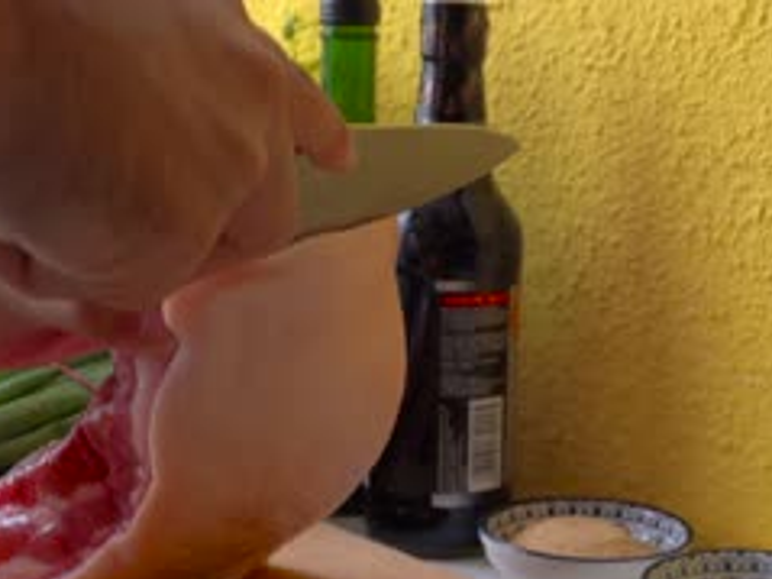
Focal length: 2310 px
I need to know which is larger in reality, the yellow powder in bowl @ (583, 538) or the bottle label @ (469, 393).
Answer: The bottle label.
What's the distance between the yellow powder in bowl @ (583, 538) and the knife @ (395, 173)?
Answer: 23.6 cm.
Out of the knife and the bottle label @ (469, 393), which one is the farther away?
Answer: The bottle label.
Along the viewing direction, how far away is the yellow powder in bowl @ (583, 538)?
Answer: 105.0 cm.
